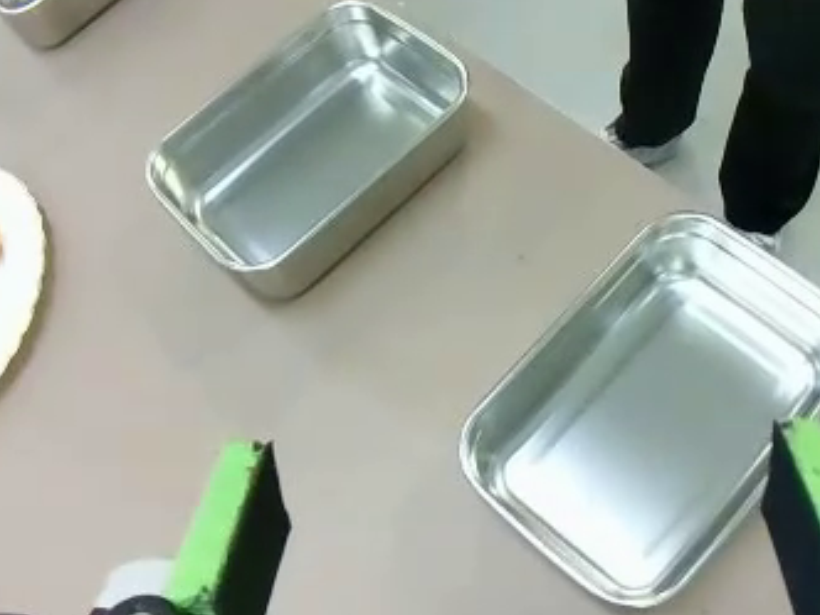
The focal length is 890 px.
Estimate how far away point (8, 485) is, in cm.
47.1
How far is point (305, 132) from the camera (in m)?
0.583
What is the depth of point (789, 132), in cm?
118.5
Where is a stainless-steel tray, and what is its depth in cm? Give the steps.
Location: (282, 176)
Edges: (202, 244), (429, 38)
Apparent span = sqrt((429 - 202)^2 + (244 - 38)^2) = 307 px
True span ≈ 19.0 cm
Distance = focal length * true span / apparent span = 890 * 19.0 / 307 = 55.1 cm
